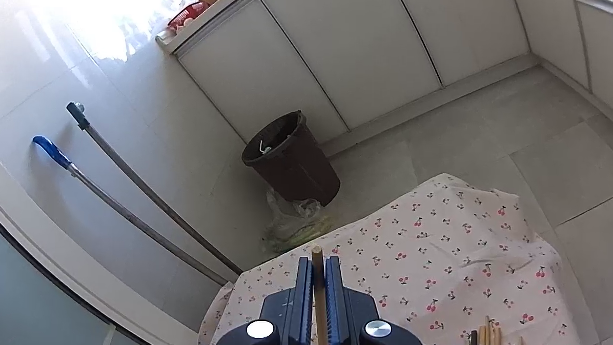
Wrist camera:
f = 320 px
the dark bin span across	0.21 metres
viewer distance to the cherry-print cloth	0.41 metres
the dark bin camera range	1.01 metres
